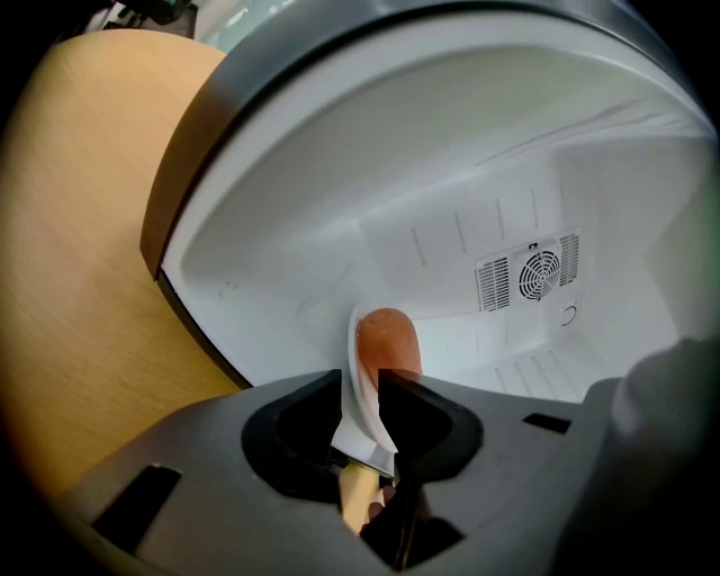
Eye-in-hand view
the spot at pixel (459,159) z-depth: 6.1 inches
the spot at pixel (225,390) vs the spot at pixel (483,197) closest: the spot at pixel (225,390)
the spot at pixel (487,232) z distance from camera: 7.6 inches
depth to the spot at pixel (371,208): 8.2 inches
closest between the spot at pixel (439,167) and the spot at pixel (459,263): the spot at pixel (439,167)
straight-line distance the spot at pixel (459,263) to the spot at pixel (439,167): 5.2 inches
